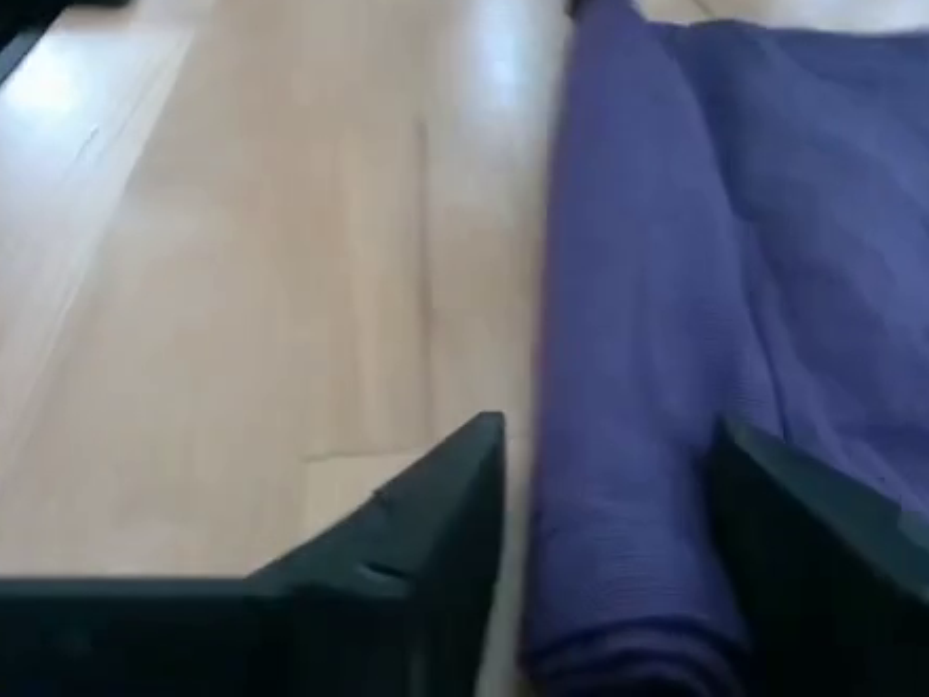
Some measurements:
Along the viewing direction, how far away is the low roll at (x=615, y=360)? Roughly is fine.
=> 12 cm
